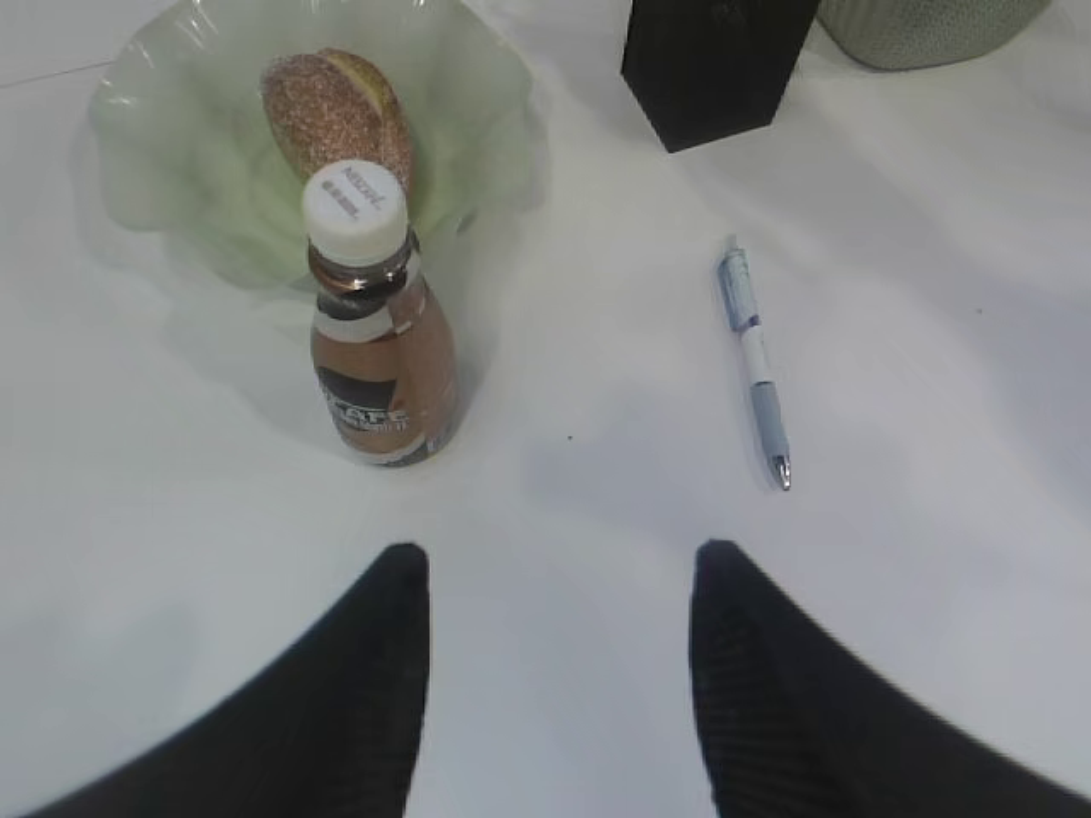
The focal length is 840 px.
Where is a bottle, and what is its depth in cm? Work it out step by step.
Location: (380, 336)
Opposite edges: (312, 333), (431, 293)
Size in the image = √((431 − 312)² + (333 − 293)²) = 126 px
Real size ≈ 4.8 cm
Depth = focal length × real size ÷ size in the image = 840 × 4.8 ÷ 126 = 32.0 cm
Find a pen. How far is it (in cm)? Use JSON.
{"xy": [733, 271], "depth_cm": 45.1}
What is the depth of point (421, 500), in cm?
38.9
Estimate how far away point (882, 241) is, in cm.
48.0
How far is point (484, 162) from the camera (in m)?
0.446
